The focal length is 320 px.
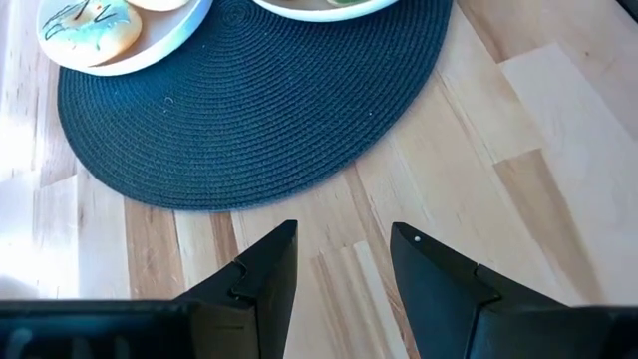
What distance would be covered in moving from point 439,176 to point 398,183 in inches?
1.09

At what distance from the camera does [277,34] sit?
285mm

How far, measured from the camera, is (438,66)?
245 mm

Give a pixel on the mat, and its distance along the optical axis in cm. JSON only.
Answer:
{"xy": [259, 100], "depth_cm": 26.6}

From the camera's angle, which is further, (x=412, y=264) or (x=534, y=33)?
(x=534, y=33)

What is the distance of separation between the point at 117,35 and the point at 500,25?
320 mm

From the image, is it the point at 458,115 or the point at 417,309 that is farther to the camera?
the point at 458,115

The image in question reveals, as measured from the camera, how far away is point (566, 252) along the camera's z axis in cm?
18.8

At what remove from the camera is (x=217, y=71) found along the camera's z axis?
285 mm

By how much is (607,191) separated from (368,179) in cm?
14.5

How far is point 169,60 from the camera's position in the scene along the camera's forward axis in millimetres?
302

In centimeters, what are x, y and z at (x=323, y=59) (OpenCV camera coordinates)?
(0.2, -10.2, 26.6)

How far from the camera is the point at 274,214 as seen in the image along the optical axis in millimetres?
233

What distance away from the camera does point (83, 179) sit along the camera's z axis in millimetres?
280

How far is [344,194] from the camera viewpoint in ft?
0.746

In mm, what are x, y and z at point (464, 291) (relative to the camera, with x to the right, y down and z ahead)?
(29, 22, 65)

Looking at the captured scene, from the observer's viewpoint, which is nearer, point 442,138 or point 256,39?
point 442,138

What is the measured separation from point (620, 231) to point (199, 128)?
0.297 meters
